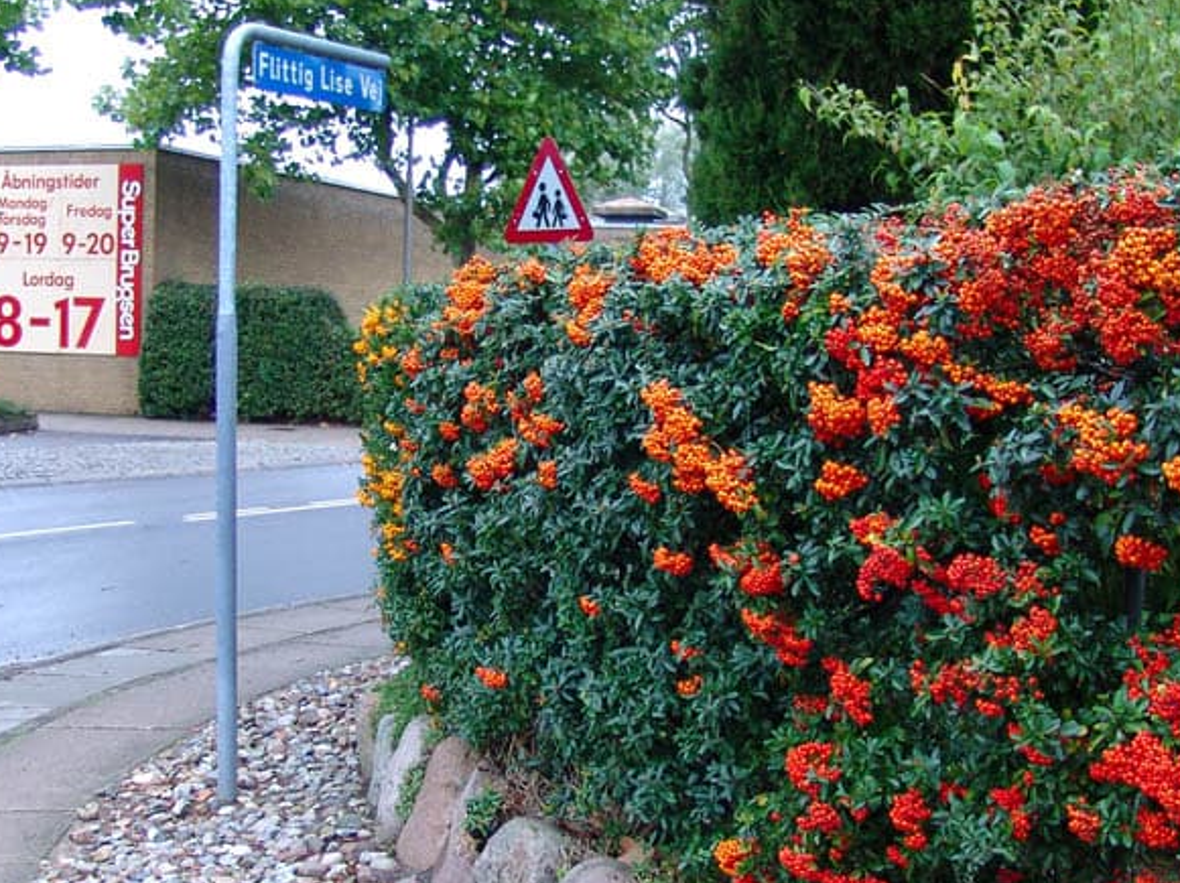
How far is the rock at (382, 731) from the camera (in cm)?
697.3
